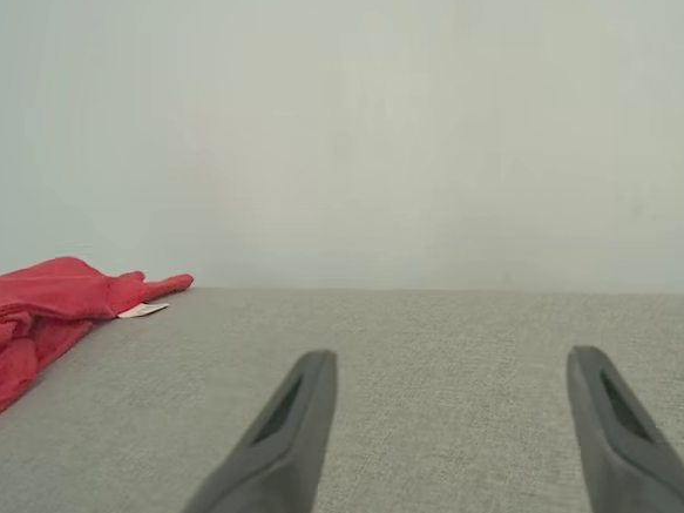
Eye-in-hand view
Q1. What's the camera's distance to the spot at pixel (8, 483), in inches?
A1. 12.5 inches

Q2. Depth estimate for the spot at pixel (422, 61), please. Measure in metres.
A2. 0.521 metres

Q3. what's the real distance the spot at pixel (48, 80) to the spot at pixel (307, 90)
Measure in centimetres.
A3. 35.4 centimetres

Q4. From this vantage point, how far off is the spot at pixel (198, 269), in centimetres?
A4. 77.7 centimetres

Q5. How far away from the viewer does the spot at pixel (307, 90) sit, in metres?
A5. 0.593 metres

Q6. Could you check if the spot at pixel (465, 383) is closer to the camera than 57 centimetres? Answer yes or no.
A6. Yes

